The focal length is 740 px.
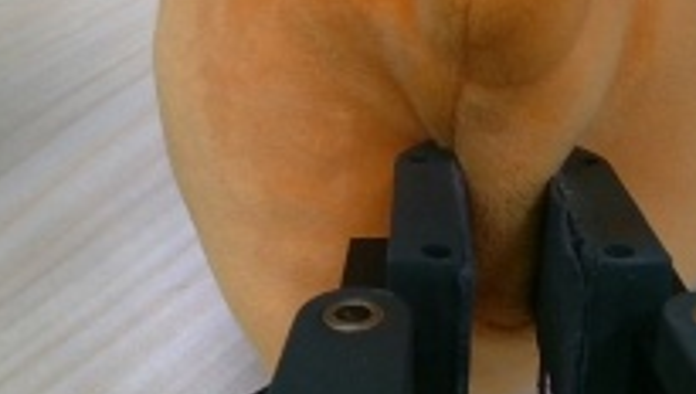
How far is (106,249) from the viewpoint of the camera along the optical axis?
199 millimetres

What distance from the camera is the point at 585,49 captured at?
83 mm

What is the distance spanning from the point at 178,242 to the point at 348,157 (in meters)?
0.112

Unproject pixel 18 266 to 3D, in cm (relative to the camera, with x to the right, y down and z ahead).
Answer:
(-8.3, 1.7, 19.8)

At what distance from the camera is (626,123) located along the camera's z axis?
9.3 cm

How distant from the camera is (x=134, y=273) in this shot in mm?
195

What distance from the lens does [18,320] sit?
0.623 ft

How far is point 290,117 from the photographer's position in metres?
0.096

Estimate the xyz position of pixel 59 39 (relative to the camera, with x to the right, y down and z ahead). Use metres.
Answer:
(-0.091, -0.050, 0.243)

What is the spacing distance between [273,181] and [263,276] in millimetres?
18

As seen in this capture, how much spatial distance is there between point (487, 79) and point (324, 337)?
3.6 cm

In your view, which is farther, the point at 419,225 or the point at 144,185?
the point at 144,185

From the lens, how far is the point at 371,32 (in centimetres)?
8.7

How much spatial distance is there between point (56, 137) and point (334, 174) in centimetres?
14.8

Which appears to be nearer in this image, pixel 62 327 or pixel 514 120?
pixel 514 120

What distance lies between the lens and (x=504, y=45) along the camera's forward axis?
0.266 feet

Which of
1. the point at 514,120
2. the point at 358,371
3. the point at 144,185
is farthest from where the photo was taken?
the point at 144,185

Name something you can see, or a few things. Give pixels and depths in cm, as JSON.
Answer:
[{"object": "orange plush ball", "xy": [480, 15], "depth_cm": 8.0}]
